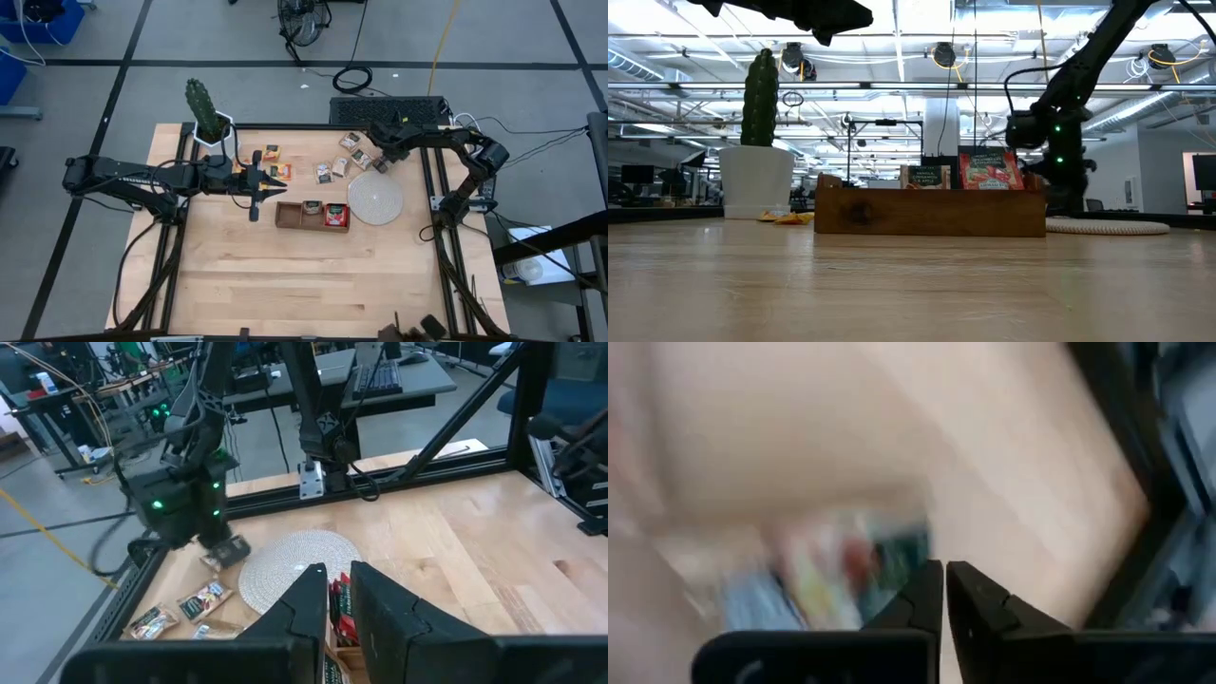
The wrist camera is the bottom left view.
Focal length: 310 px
How do the point at 63,569 and the point at 329,442 compare, which is closer to the camera? Answer: point at 329,442
Roughly how far is the disc at 286,566 from the point at 119,437 in the actual scene, in m? Leave out the unit. Answer: 4.63
Out of the disc at 286,566 and the point at 365,388, which one is the farther away? Answer: point at 365,388
From the camera's point of view, is the point at 273,555 or the point at 117,558 farther away? Answer: point at 117,558
Distance from the point at 102,394 to the point at 273,555, in m? Leave out the unit. Answer: 4.58
